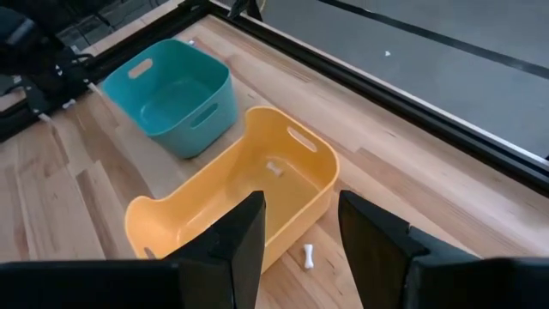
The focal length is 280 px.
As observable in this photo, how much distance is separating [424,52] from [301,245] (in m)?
1.73

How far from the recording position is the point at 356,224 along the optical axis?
85mm

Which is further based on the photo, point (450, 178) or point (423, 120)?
point (423, 120)

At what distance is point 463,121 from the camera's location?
1.113 feet

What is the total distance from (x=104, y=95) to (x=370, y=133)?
20.58 inches

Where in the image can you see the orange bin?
(232,206)

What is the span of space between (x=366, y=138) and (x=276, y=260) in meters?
0.19

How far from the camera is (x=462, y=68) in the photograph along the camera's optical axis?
1519 millimetres

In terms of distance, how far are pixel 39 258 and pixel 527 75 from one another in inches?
77.94

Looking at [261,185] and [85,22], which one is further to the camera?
[85,22]

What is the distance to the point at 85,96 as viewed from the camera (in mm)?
573

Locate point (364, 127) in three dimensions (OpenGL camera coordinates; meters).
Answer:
(0.117, 0.037, -0.378)

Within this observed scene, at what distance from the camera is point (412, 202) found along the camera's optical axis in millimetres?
306

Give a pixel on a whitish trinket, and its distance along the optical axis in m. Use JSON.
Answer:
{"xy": [274, 168], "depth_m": 0.365}

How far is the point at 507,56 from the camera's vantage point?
4.902ft

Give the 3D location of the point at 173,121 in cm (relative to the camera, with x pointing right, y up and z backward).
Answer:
(-17.8, 5.5, -46.3)

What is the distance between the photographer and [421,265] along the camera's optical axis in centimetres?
5.5

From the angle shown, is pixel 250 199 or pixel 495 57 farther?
pixel 495 57

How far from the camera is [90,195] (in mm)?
415
